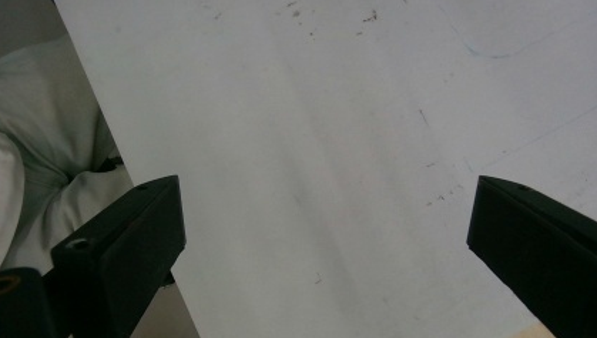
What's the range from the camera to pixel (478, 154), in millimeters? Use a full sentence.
Pixel (478, 154) sits 251 mm from the camera.
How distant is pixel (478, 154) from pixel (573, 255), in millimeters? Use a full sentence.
The segment joining pixel (573, 255) and pixel (478, 154) has a length of 212 mm.
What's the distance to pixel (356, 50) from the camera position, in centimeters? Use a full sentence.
The camera is separated from pixel (356, 50) by 26.3 cm.
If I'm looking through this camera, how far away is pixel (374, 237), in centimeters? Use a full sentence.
Looking through the camera, pixel (374, 237) is about 24.3 cm away.
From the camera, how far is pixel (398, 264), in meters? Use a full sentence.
The depth of pixel (398, 264) is 0.240 m.
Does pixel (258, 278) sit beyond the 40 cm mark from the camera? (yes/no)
No
